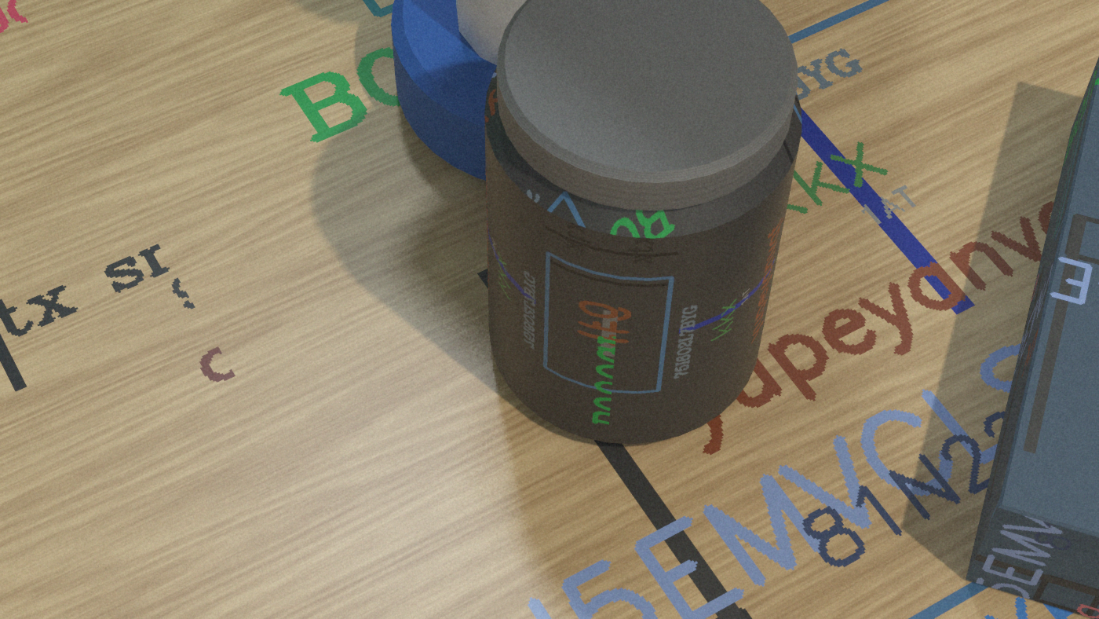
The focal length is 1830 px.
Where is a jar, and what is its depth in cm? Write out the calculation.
Pixel: (636, 207)
Endpoints: (487, 221), (783, 221)
Size in pixels = 783 − 487 = 296 px
True size ≈ 8.1 cm
Depth = focal length × true size / size in pixels = 1830 × 8.1 / 296 = 50.1 cm
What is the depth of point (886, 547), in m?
0.533
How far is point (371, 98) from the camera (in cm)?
63.0
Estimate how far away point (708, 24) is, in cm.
47.7
